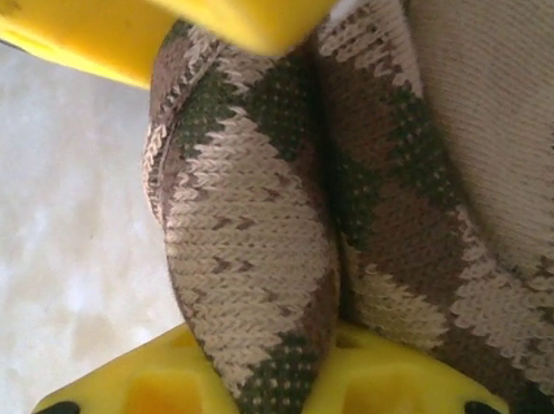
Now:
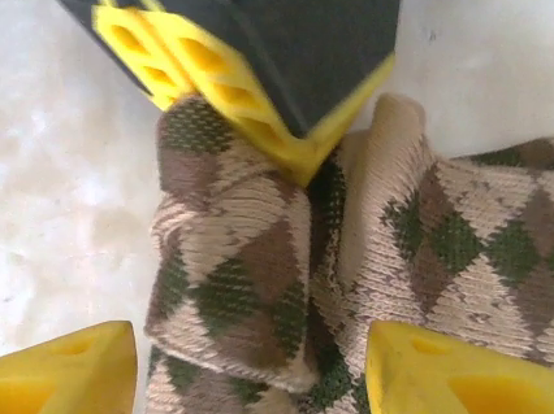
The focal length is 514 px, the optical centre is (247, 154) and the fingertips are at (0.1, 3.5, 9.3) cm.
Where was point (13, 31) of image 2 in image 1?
[29, 126]
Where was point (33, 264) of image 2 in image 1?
[23, 380]
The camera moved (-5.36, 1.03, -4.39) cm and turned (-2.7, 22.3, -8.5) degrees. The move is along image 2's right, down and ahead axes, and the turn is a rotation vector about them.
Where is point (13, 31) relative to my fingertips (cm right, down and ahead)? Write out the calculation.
Same point in image 1: (29, 126)
Lens distortion: small
Corrected for the turn = (29, 126) rotated by (2.7, -22.3, 8.5) degrees = (-262, 29)
Shift in x = -262 − 13 = -275 px
Pixels from centre = -262 − 247 = -509 px
Depth = (focal length × move right − pixels from centre × move ahead) / shift = (514 × (-5.36) − (-509) × (-4.39)) / (-275) = (-2755.04 − 2234.51) / (-275) = -4989.55 / (-275) = 18.1 cm
Right of the camera = (x − centre x) × depth / focal length = (13 − 247) × 18.1 / 514 = -8.2 cm
Down from the camera = (y − centre y) × depth / focal length = (31 − 154) × 18.1 / 514 = -4.3 cm
Offset = (right, down, depth) − fingertips = (-8.2, -4.3, 18.1) − (0.1, 3.5, 9.3) = (-8.3, -7.8, 8.8) cm
If I closed now, would that point be between the fingertips? no
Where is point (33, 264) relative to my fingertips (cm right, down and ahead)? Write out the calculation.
Same point in image 1: (23, 380)
Lens distortion: small
Corrected for the turn = (23, 380) rotated by (2.7, -22.3, 8.5) degrees = (-317, 356)
Shift in x = -317 − 33 = -350 px
Pixels from centre = -317 − 247 = -564 px
Depth = (focal length × move right − pixels from centre × move ahead) / shift = (514 × (-5.36) − (-564) × (-4.39)) / (-350) = (-2755.04 − 2475.96) / (-350) = -5231 / (-350) = 14.9 cm
Right of the camera = (x − centre x) × depth / focal length = (33 − 247) × 14.9 / 514 = -6.2 cm
Down from the camera = (y − centre y) × depth / focal length = (264 − 154) × 14.9 / 514 = 3.2 cm
Offset = (right, down, depth) − fingertips = (-6.2, 3.2, 14.9) − (0.1, 3.5, 9.3) = (-6.3, -0.3, 5.6) cm
If I closed now, would that point be between the fingertips? no
